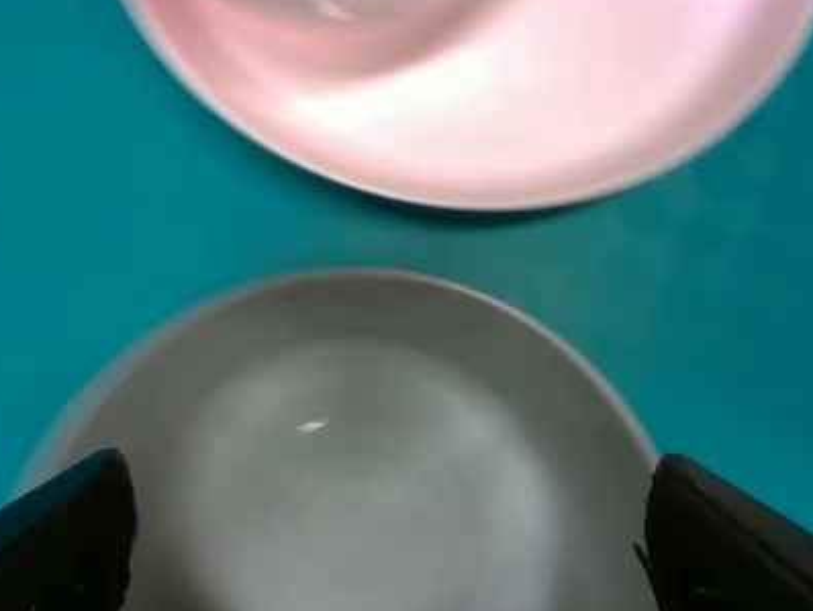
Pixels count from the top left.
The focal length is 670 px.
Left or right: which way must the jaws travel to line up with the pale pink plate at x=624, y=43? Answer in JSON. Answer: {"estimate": "right"}
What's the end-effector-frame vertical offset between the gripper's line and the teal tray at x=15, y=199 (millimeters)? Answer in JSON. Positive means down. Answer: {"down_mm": -13}
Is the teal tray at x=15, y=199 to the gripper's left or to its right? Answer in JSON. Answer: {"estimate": "left"}
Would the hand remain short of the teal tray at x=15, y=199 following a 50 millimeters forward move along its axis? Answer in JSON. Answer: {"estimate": true}
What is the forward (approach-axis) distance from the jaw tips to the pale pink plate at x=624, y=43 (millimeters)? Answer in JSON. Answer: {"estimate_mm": 104}
